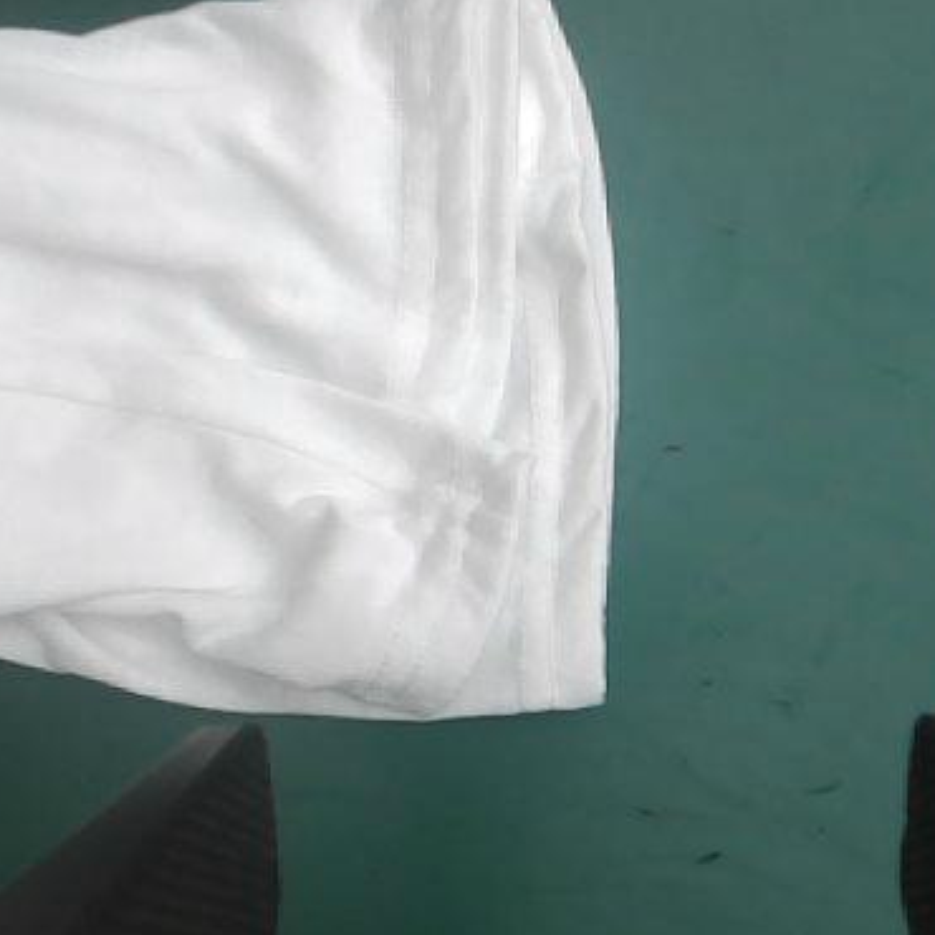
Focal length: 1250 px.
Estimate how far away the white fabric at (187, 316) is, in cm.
29.2
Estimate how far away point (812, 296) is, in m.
0.311
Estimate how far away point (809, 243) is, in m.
0.311
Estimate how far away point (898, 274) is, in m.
0.313
